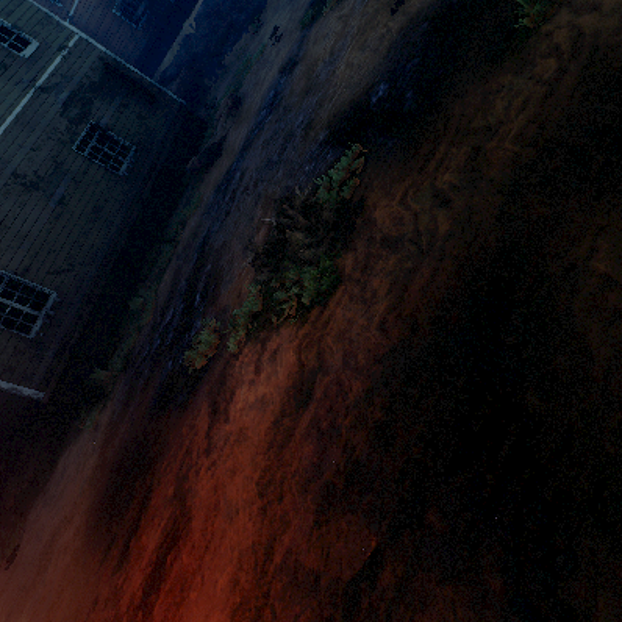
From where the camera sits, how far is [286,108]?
10950 mm

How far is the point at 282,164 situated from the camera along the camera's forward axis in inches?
362

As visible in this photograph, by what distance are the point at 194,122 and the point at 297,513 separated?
18.2 meters

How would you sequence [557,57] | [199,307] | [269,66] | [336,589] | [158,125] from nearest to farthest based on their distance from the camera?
[336,589]
[557,57]
[199,307]
[269,66]
[158,125]

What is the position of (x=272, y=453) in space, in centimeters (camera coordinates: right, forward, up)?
(-35, 511, -139)

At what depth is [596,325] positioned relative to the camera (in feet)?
8.92

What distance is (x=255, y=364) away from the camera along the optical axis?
6.42 meters

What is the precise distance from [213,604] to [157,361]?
19.5 feet

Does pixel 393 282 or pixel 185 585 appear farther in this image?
pixel 185 585

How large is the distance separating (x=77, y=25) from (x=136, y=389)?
90.7ft

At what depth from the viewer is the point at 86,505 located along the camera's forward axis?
9794mm

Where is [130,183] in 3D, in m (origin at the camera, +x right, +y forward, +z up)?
(-5.78, 16.85, 4.21)

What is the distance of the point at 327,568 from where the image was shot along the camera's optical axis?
3826 millimetres

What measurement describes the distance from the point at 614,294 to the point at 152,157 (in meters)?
17.4

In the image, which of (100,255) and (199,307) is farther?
(100,255)

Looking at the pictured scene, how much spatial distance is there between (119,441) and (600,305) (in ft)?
29.9

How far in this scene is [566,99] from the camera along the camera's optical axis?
361 centimetres

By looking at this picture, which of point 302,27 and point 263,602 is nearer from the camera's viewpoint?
point 263,602

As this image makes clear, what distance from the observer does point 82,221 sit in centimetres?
1545

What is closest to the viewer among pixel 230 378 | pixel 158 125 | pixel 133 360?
pixel 230 378

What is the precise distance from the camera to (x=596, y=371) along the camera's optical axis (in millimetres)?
2612

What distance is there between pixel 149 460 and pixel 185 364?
1.54 m

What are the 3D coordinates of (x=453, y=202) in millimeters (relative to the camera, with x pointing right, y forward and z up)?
(1291, 4310, 979)
